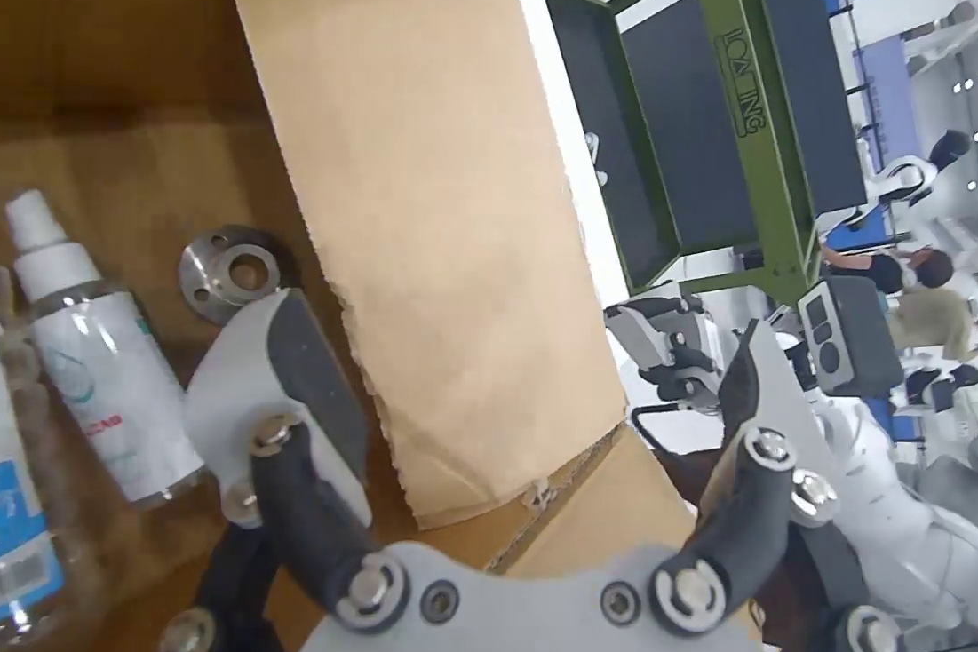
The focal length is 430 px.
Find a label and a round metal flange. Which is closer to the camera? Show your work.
Label: at (105, 362), depth ~ 16.2 cm
Round metal flange: at (234, 265), depth ~ 22.7 cm
Compare the depths: 16.2 < 22.7
Answer: label
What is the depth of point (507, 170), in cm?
19.4
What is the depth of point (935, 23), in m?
4.117
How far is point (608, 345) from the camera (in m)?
0.218
